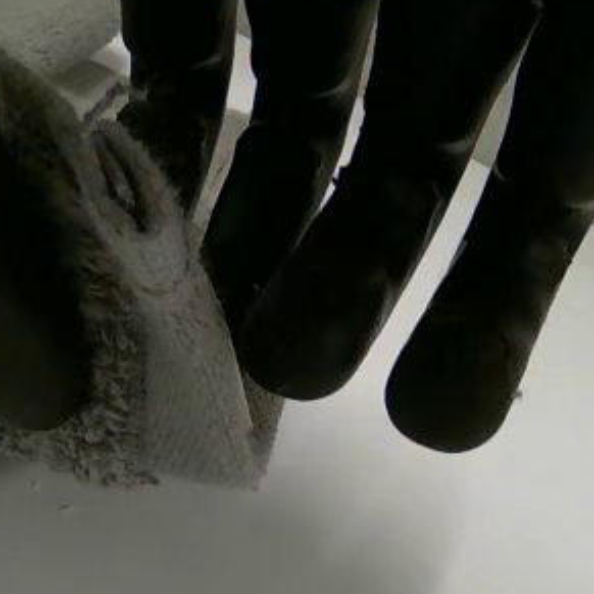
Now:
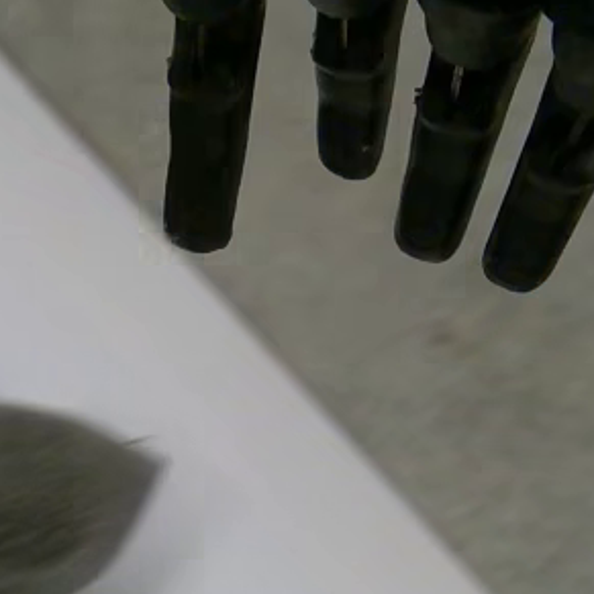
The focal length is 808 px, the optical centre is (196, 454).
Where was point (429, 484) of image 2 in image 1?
out of view
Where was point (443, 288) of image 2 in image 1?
out of view
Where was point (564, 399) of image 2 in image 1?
out of view
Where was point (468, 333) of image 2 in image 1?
out of view
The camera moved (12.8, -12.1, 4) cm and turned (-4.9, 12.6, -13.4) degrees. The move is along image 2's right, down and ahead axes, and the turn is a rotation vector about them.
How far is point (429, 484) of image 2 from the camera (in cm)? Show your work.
Match in image 1: out of view, so can't triangulate
Depth: about 61.6 cm
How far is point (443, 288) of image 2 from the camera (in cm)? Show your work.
Match in image 1: out of view, so can't triangulate
Depth: about 55.8 cm
